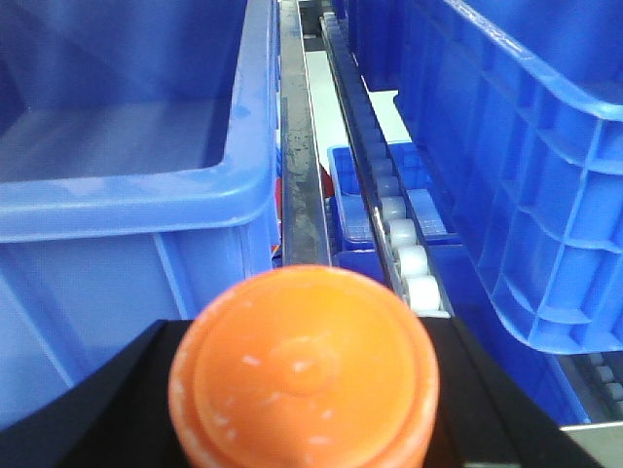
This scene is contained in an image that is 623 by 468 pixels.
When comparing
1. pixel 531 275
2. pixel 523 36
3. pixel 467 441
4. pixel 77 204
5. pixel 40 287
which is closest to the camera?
pixel 467 441

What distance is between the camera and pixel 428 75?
1.556ft

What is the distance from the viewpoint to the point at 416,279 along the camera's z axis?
36.7 centimetres

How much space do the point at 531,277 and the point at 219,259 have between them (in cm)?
20.1

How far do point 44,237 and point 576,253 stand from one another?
260mm

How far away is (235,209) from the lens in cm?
17.2

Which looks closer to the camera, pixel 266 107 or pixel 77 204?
pixel 77 204

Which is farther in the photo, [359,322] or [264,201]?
[264,201]

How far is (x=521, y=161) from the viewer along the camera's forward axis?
28.9 cm

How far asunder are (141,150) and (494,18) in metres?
0.425

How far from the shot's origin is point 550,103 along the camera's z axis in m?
0.250

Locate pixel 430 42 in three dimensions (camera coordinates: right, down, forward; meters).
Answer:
(0.126, -0.160, 0.454)

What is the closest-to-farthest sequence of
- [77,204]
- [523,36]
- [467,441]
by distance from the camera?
1. [467,441]
2. [77,204]
3. [523,36]

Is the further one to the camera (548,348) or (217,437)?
(548,348)

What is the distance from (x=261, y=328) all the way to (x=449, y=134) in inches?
15.09

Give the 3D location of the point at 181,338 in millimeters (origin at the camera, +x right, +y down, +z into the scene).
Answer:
(-24, 26, 99)

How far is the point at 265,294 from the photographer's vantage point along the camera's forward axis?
0.088 metres

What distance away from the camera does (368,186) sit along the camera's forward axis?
486mm

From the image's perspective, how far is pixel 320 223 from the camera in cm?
38.8

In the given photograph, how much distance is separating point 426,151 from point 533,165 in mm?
231

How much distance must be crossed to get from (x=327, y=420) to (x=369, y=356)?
0.044 feet

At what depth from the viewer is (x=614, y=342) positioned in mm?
295

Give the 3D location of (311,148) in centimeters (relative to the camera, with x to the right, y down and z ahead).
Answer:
(1.4, -6.5, 48.4)
